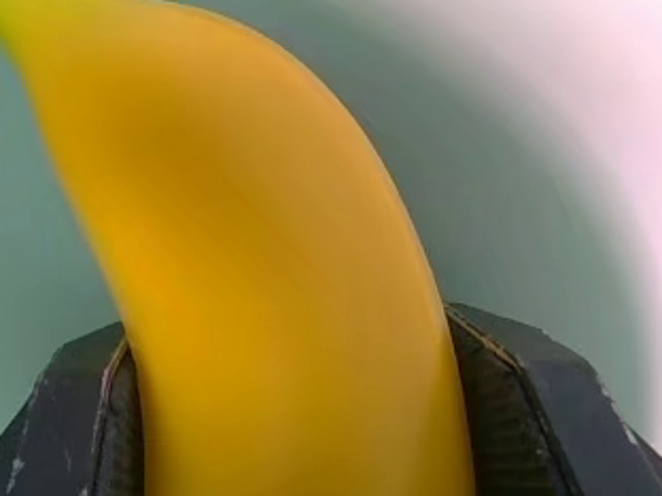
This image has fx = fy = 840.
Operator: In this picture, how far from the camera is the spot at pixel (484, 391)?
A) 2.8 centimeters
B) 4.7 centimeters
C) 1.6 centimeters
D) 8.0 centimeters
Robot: D
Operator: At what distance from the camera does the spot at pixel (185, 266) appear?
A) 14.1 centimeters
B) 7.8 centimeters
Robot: B
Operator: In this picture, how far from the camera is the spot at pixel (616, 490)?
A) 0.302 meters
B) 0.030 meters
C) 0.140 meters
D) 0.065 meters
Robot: D
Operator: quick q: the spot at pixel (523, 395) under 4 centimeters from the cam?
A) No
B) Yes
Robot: A
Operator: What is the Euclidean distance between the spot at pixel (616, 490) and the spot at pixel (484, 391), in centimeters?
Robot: 1.7 centimeters
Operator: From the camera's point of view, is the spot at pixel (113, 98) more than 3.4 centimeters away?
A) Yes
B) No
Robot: A
